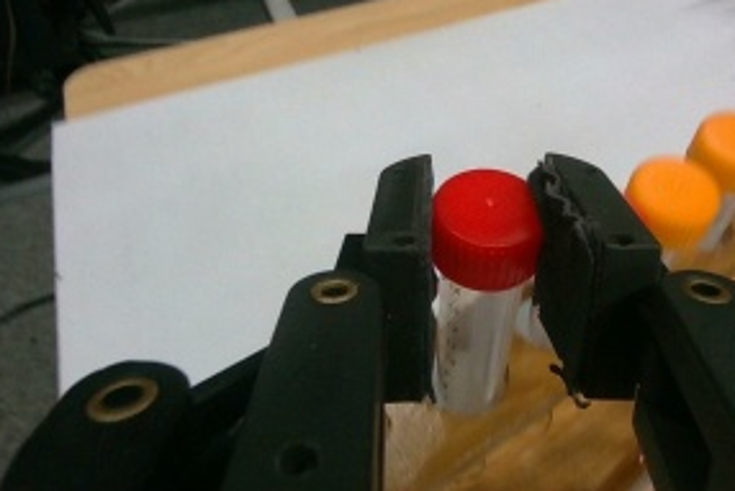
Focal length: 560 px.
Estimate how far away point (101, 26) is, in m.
1.589
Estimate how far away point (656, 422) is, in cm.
7.1
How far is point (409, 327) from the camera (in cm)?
7.8
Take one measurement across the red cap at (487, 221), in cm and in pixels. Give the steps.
Actual size ≈ 2.1 cm
Edge pixels: (487, 170), (487, 289)
Apparent size = 289 - 170 = 119 px
